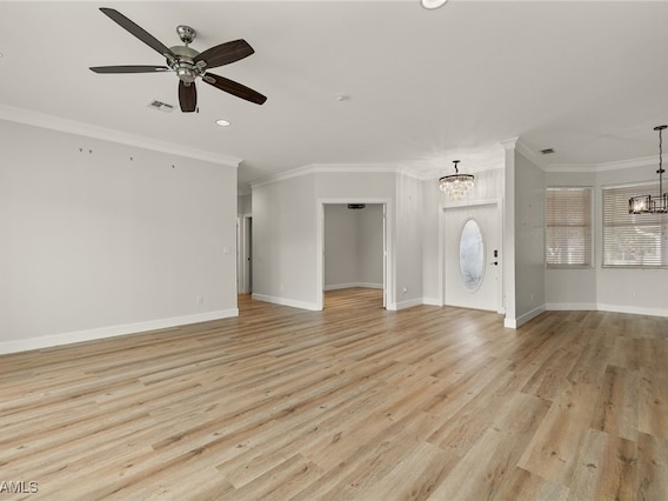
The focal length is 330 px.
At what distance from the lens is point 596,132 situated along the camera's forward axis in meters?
4.75

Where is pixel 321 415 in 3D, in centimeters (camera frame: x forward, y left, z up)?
(248, 9, -124)

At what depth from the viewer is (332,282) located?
10219mm

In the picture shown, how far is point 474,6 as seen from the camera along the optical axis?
2.25 m

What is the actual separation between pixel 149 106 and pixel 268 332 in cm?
331

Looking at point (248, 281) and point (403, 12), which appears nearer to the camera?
point (403, 12)

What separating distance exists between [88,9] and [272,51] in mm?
1275

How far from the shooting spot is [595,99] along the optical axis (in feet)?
12.1

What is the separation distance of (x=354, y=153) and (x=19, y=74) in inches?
169

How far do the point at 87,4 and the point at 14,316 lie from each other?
3.70 m

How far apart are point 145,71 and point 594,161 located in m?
7.52

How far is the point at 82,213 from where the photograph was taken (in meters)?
4.46

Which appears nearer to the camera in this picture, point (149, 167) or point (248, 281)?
point (149, 167)

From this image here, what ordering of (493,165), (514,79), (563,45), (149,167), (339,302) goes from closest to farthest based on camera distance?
(563,45), (514,79), (149,167), (493,165), (339,302)

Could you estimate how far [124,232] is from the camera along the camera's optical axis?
15.8 ft

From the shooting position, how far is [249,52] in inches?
88.0

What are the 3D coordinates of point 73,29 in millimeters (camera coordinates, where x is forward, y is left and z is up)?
(2492, 1969, 1666)

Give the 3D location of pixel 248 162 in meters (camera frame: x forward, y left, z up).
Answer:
(6.37, 1.64, 1.69)

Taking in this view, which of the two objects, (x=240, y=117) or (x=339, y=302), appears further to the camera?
(x=339, y=302)

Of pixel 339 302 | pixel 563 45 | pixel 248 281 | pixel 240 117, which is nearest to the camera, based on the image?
pixel 563 45

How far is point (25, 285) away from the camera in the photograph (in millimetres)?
4025

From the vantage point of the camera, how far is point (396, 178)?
263 inches

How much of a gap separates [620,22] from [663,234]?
5486mm
